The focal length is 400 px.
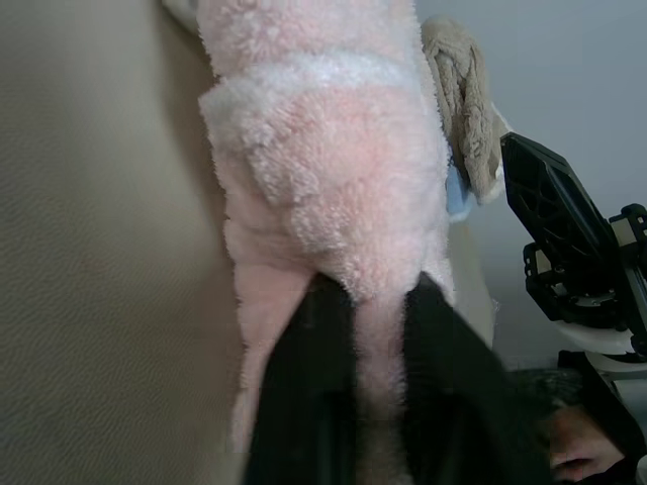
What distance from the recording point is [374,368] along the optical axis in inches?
2.88

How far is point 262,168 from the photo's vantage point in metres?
0.076

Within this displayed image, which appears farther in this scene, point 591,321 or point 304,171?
point 591,321

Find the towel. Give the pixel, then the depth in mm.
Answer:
[334, 153], 71 mm

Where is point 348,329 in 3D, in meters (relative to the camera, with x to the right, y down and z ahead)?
(0.004, 0.015, 0.068)

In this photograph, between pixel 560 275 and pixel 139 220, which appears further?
pixel 560 275

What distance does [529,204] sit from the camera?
185mm

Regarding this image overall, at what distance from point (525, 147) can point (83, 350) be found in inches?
7.06

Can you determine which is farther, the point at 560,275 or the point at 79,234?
the point at 560,275

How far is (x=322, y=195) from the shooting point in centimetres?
7.2

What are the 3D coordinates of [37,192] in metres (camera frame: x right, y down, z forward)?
(-0.063, -0.011, 0.086)

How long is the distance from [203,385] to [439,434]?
0.070 meters

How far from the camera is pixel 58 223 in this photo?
89 millimetres

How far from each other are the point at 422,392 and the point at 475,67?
0.999 ft

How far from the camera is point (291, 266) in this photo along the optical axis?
8.3 centimetres

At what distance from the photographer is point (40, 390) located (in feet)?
0.261

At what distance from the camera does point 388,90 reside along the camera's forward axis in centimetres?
7.8

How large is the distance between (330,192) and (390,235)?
0.014m
